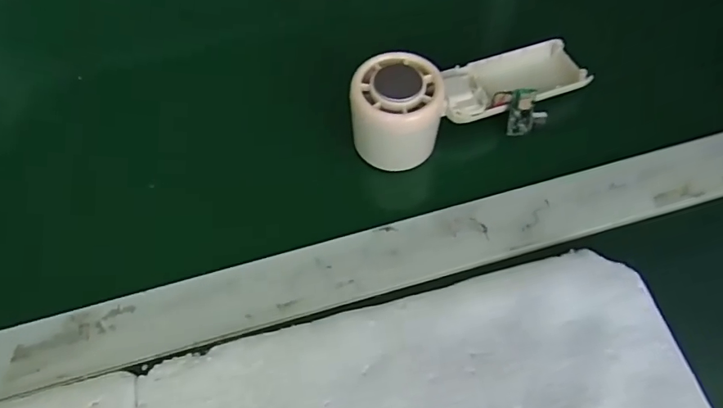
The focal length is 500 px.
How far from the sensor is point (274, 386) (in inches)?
9.97

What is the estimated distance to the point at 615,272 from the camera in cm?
27.0

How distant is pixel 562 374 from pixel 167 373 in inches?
8.03

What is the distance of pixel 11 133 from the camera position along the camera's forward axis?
740 millimetres

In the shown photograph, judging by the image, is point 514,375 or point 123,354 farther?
point 123,354

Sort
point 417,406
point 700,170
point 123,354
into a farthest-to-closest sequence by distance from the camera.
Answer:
point 700,170 → point 123,354 → point 417,406

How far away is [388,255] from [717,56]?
0.368m

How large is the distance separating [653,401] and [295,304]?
0.190 meters

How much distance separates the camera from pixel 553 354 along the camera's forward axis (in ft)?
0.844

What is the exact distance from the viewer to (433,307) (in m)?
0.272

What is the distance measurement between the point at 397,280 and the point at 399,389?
0.060 metres

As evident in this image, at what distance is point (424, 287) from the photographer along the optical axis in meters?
0.281

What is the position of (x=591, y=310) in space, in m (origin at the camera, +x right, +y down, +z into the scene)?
(0.122, 0.056, 0.263)

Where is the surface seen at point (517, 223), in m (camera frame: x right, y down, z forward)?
(0.095, 0.012, 0.302)

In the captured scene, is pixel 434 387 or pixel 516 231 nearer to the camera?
pixel 434 387

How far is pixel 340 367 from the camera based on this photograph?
0.838 ft

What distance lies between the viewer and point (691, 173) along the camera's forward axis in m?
0.308

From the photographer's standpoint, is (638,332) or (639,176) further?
(639,176)

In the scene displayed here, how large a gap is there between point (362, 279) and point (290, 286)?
4.2 centimetres

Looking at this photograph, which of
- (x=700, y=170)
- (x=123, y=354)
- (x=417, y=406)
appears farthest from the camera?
(x=700, y=170)

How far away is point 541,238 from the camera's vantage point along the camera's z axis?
296 millimetres

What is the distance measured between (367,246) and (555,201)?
0.120 m

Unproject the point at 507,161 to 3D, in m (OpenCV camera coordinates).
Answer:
(0.103, -0.030, 0.352)
